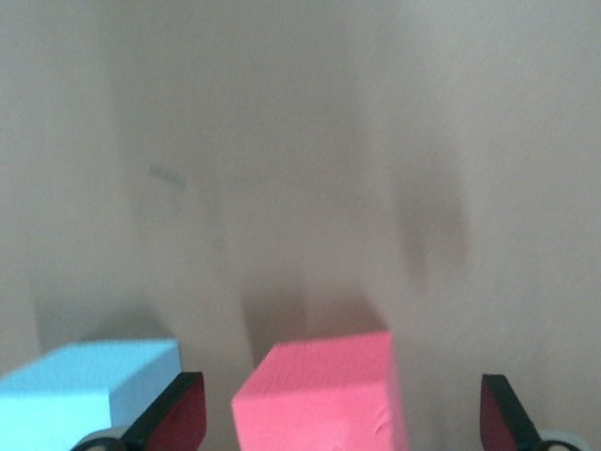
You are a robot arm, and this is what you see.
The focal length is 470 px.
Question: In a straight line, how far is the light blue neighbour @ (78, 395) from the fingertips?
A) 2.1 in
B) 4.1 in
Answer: B

